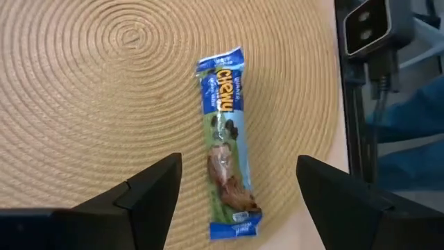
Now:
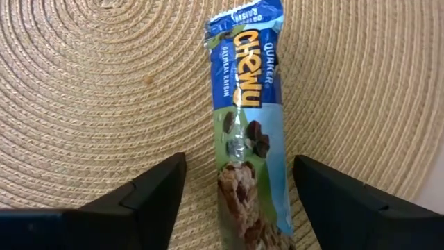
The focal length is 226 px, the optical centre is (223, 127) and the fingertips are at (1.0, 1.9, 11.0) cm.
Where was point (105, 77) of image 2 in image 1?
[129, 93]
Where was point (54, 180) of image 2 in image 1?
[91, 161]
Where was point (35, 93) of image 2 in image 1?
[79, 101]
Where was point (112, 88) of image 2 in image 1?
[134, 100]
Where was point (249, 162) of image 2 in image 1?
[227, 142]
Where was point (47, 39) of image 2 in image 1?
[89, 66]
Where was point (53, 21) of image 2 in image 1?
[94, 54]
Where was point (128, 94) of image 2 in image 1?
[145, 105]
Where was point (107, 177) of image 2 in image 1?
[130, 159]
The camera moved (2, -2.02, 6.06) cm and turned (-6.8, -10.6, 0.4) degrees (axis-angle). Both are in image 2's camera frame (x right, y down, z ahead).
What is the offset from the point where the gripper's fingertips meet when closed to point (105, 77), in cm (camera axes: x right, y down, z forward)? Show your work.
Same point in image 1: (129, 93)
Lens distortion: small
With the camera's turn undone = (129, 93) rotated by (6.8, 10.6, -0.4) degrees = (173, 68)
Parallax in x = 173 - 105 = 68 px
Pixels from centre = 173 - 223 = -50 px
Depth = (focal length * move right - pixels from centre * move ahead) / parallax = (226 * 2 - (-50) * 6.06) / 68 = (452 - (-303)) / 68 = 755 / 68 = 11.1 cm
Right of the camera = (x - centre x) * depth / focal length = (105 - 223) * 11.1 / 226 = -5.8 cm
Down from the camera = (y - centre y) * depth / focal length = (77 - 127) * 11.1 / 226 = -2.5 cm
From the fingertips = (right, down, depth) - fingertips = (-5.8, -2.5, 11.1) - (1.0, 1.9, 11.0) = (-6.8, -4.4, 0.1) cm
Would the fingertips close on that exact spot? no
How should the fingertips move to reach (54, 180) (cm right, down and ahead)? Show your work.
Same point in image 1: (91, 161)
Lens distortion: small
With the camera's turn undone = (91, 161) rotated by (6.8, 10.6, -0.4) degrees = (143, 133)
Parallax in x = 143 - 54 = 89 px
Pixels from centre = 143 - 223 = -80 px
Depth = (focal length * move right - pixels from centre * move ahead) / parallax = (226 * 2 - (-80) * 6.06) / 89 = (452 - (-484.8)) / 89 = 936.8 / 89 = 10.5 cm
Right of the camera ≈ -8.0 cm
Down from the camera ≈ 2.5 cm
From the fingertips = (right, down, depth) - fingertips = (-8.0, 2.5, 10.5) - (1.0, 1.9, 11.0) = (-9.0, 0.6, -0.5) cm
Would the fingertips close on that exact spot? no
